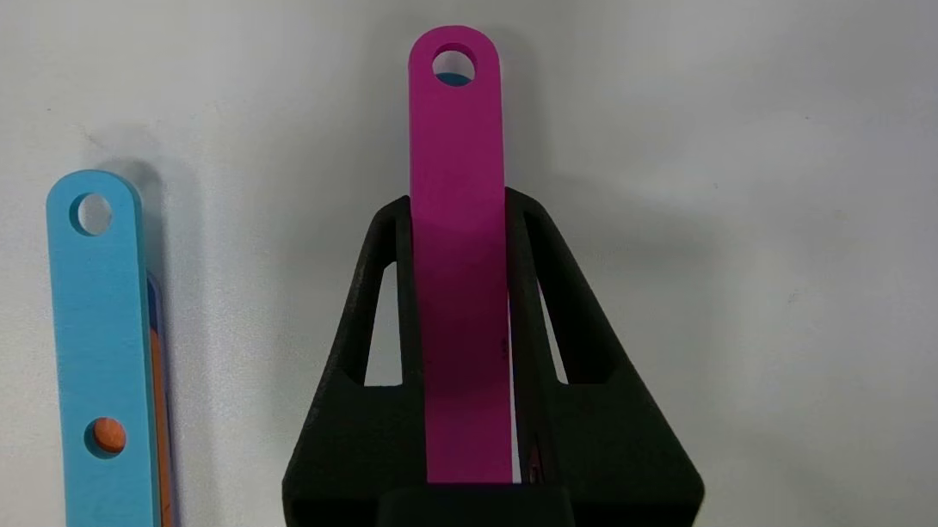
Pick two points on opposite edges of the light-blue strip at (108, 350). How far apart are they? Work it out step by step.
Actual size ≈ 2.0 cm
Edge pixels: (57, 354), (150, 348)
Apparent size = √((150 - 57)² + (354 - 348)²) = 93 px
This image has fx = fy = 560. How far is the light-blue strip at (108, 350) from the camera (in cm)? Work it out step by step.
Distance from the camera = focal length × actual size / apparent size = 560 × 2.0 / 93 = 12.0 cm
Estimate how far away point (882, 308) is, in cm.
13.1
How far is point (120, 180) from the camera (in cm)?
12.2
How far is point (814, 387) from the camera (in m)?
0.132
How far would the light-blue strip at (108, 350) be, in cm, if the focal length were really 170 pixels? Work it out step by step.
Distance from the camera = focal length × actual size / apparent size = 170 × 2.0 / 93 = 3.7 cm
